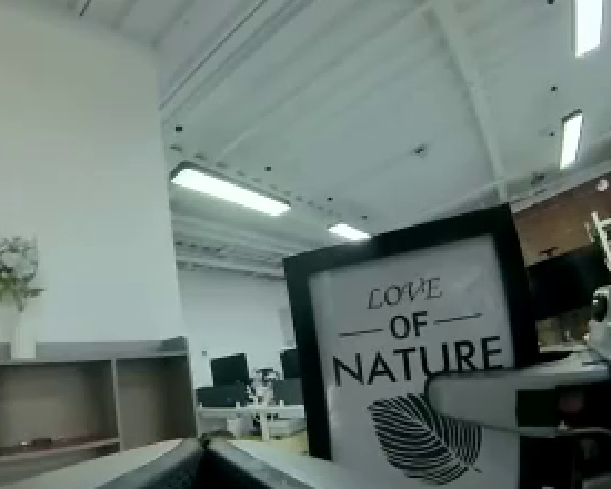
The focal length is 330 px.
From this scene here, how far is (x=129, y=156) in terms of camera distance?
46.40 inches

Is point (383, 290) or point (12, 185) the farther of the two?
point (12, 185)

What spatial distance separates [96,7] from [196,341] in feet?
13.075

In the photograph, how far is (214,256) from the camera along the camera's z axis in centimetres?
464.2

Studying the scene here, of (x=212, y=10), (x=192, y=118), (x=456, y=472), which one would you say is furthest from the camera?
(x=192, y=118)

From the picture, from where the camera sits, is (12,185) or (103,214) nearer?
(12,185)

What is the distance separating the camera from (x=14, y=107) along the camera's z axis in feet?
2.674

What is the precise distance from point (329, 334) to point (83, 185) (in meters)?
1.068

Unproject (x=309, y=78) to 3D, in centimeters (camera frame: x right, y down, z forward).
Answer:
(6.9, -113.4, 227.6)

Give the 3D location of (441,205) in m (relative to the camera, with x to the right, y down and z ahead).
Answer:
(2.039, -0.591, 5.205)

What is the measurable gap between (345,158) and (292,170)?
535 mm

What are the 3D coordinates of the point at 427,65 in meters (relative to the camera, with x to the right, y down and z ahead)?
(0.942, -1.303, 2.439)

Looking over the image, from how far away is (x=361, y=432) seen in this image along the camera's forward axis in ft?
0.699

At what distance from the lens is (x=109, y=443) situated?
0.634 metres

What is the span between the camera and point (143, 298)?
100.4 centimetres

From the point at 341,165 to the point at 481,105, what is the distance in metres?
1.390

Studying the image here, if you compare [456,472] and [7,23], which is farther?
[7,23]

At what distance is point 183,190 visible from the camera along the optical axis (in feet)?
9.925

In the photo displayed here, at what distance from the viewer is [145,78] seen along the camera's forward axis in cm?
143.7

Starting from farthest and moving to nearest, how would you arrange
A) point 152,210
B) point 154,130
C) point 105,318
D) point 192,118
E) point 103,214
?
1. point 192,118
2. point 154,130
3. point 152,210
4. point 103,214
5. point 105,318

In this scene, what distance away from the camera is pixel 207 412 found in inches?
138.83

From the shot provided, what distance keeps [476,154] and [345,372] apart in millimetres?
4297

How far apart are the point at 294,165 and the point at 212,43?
1.611 metres
